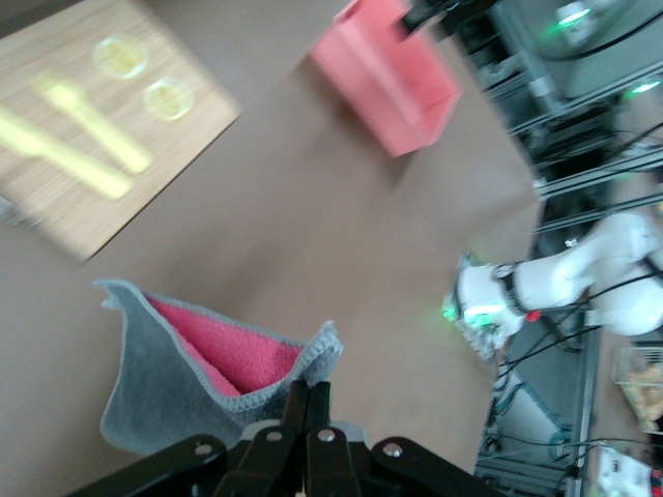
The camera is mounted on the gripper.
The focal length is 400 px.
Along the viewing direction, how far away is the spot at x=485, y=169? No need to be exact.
about 50 inches
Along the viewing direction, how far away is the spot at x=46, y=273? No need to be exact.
about 19 inches
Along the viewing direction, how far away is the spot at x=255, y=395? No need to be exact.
about 6 inches
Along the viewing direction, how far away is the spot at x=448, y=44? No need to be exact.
about 51 inches
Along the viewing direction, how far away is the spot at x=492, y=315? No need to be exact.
about 39 inches
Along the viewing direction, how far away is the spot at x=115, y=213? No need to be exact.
about 21 inches
